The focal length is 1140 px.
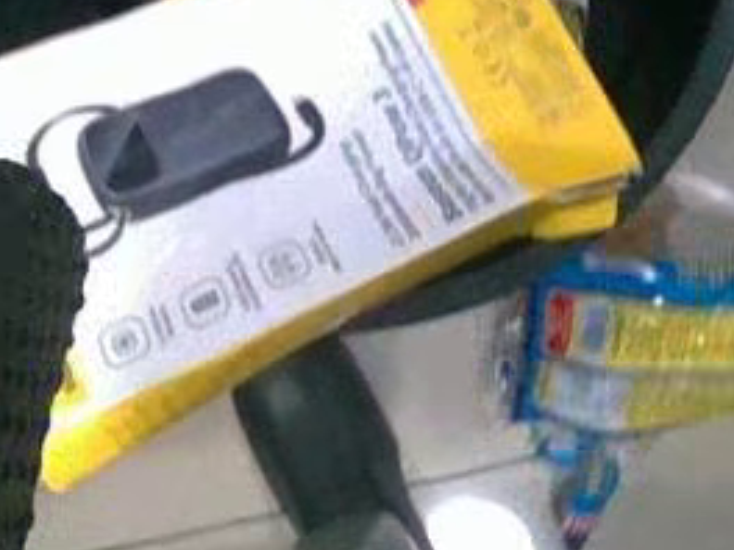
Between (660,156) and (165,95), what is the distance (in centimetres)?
14.5

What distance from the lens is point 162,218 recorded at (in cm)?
29.6

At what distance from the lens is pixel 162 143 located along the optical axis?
0.296 metres

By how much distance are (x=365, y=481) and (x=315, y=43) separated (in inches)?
12.66

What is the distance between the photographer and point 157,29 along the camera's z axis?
0.969 ft

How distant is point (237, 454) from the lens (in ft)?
1.946

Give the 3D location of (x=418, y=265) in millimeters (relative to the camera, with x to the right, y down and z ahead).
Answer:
(14, -3, 311)

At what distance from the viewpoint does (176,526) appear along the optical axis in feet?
1.968

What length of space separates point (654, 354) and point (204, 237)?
1.036 feet

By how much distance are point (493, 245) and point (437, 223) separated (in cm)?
3.7

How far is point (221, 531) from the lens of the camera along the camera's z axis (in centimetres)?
59.9

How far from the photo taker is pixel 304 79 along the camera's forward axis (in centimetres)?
30.3

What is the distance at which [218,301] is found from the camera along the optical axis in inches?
11.72

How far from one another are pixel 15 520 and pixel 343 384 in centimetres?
49.4

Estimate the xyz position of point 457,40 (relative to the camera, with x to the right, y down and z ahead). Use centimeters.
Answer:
(2.5, -6.6, 31.1)

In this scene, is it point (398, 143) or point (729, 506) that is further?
point (729, 506)

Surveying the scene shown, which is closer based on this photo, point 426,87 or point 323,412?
point 426,87

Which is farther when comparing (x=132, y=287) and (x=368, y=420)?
(x=368, y=420)

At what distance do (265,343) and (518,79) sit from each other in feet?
0.330

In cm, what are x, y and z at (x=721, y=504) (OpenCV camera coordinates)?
(18.0, 11.5, 59.4)

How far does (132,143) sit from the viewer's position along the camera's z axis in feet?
0.967
